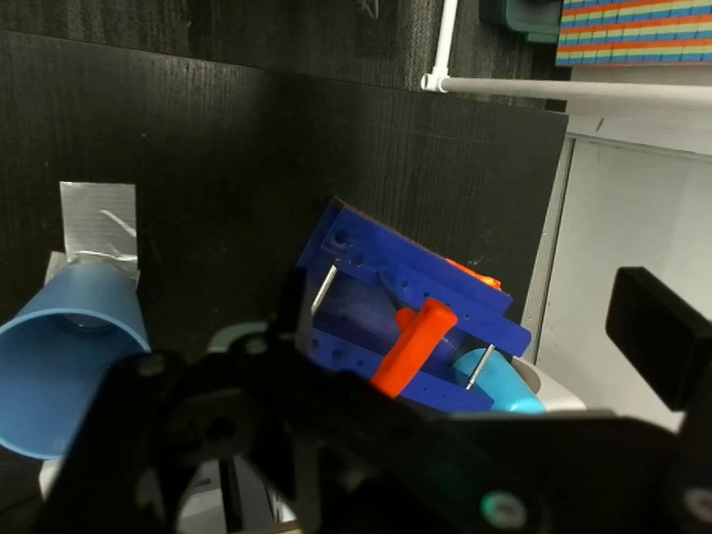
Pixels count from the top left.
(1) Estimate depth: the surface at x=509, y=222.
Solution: In this image, the depth of the surface at x=509, y=222 is roughly 51.9 cm.
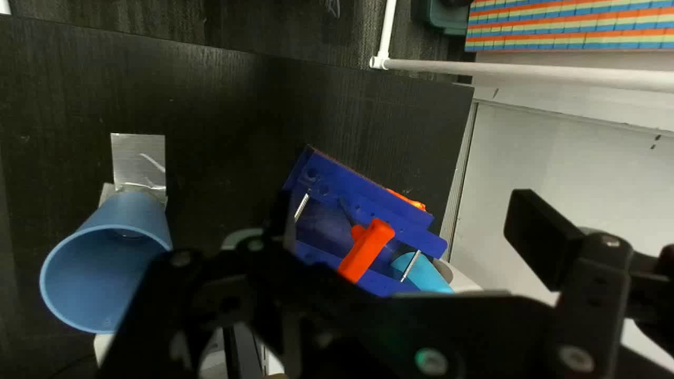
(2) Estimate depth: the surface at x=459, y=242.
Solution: In this image, the depth of the surface at x=459, y=242 is roughly 169.9 cm.
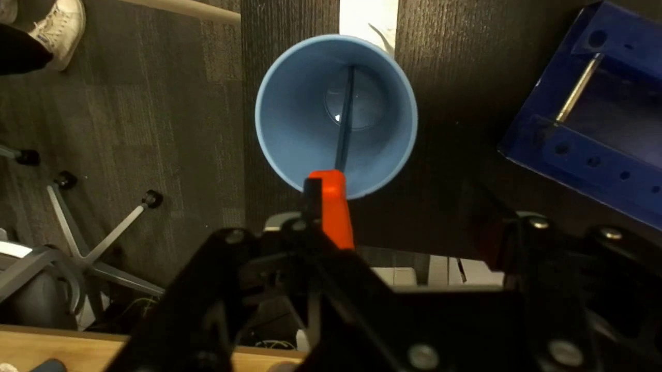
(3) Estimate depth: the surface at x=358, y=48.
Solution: In this image, the depth of the surface at x=358, y=48 is roughly 21.5 cm.
